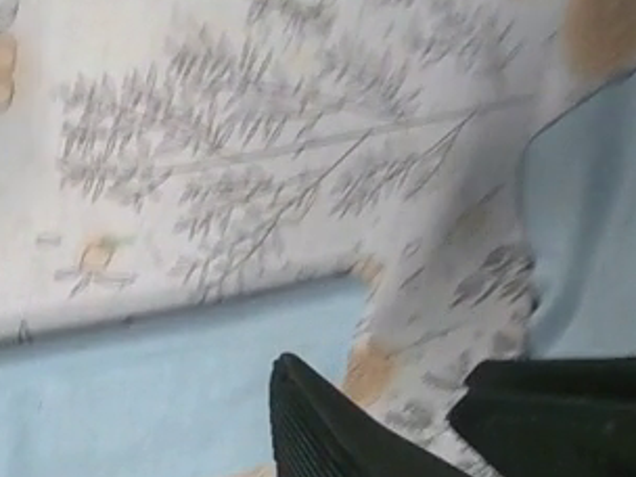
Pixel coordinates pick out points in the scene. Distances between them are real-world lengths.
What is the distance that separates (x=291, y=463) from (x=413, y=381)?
204 millimetres

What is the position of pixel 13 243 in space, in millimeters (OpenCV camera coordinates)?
(-72, 1, 206)

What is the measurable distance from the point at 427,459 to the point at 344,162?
16.1 centimetres

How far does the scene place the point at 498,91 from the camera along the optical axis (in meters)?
0.284

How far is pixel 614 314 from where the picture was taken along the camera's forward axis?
14.68 inches

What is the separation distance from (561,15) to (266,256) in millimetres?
115

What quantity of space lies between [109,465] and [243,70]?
117 millimetres

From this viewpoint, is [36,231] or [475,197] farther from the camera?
[475,197]

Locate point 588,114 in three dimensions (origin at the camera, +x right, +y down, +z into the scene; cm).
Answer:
(8.5, -4.0, 31.3)

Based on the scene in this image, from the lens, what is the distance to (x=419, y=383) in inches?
12.77

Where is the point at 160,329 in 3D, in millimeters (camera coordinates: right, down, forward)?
(-44, 25, 243)

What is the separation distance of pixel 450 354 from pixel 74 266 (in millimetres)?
155

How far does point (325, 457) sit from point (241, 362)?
6.47 inches

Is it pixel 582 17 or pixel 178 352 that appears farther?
pixel 582 17

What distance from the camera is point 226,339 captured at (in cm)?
25.8

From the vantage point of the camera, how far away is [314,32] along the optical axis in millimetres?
233

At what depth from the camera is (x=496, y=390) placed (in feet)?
0.947

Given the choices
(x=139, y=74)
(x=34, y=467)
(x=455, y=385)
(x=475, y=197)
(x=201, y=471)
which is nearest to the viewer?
(x=139, y=74)

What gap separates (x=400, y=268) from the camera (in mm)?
292

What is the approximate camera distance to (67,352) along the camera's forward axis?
22.7cm

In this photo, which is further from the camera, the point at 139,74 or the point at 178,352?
the point at 178,352

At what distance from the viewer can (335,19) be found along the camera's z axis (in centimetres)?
23.6

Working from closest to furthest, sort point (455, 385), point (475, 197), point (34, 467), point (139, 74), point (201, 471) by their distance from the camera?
point (139, 74), point (34, 467), point (201, 471), point (475, 197), point (455, 385)
